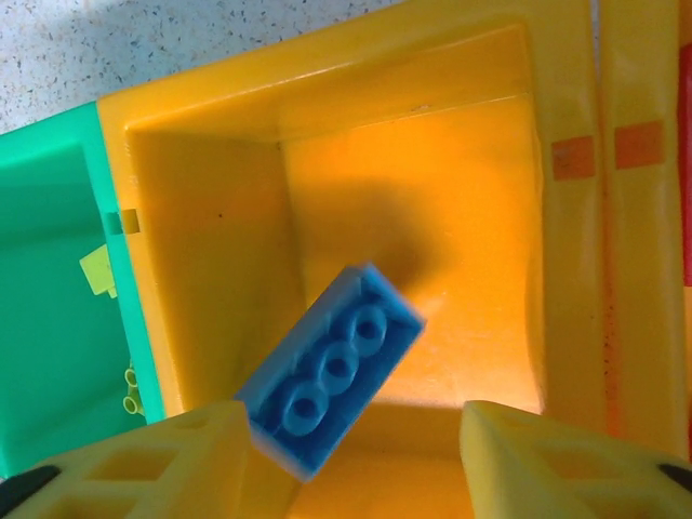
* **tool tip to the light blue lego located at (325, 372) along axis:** 32 mm
